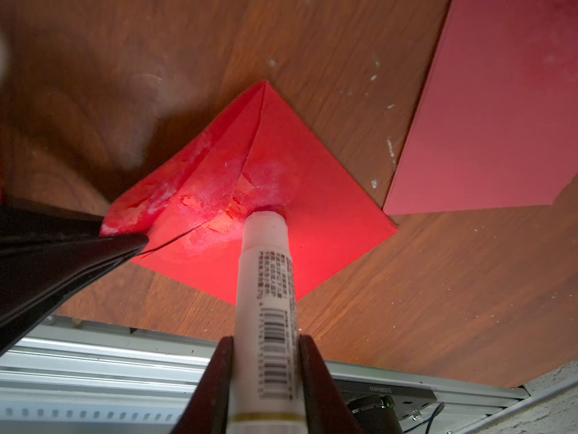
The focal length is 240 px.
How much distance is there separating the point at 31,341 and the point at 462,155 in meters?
0.28

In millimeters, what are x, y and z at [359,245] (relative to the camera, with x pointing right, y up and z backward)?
(42, -16, -152)

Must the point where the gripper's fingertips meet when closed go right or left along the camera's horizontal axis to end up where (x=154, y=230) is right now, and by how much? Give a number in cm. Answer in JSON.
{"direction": "left", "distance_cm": 6.0}

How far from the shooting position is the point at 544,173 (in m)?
0.15

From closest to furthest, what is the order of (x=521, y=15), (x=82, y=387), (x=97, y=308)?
1. (x=521, y=15)
2. (x=97, y=308)
3. (x=82, y=387)

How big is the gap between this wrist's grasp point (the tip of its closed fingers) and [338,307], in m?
0.10

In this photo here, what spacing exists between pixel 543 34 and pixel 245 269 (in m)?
0.15

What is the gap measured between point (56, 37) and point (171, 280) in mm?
114

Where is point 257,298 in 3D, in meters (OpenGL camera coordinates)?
(-0.011, -0.026, -0.084)

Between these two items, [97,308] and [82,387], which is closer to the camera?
[97,308]

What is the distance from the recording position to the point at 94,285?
134 millimetres

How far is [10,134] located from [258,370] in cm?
12.1

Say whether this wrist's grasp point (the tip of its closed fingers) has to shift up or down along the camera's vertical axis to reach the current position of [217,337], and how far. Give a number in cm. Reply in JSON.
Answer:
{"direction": "down", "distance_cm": 3.7}

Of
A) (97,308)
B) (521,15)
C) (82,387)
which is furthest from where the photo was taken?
(82,387)

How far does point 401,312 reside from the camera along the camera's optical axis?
207mm

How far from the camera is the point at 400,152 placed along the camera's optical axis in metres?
0.12

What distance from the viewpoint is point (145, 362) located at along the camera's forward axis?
0.614 feet

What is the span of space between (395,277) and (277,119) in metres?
0.14

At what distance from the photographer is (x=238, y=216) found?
122 millimetres

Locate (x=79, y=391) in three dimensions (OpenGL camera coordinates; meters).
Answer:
(-0.173, -0.134, -0.188)

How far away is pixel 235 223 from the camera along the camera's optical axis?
0.12m

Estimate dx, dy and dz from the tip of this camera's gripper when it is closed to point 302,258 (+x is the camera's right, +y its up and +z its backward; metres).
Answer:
(0.014, 0.026, -0.055)

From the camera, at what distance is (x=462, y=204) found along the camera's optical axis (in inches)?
5.85

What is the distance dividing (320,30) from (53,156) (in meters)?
0.11

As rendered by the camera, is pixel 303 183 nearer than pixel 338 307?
Yes

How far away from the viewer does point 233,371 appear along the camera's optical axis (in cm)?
7.2
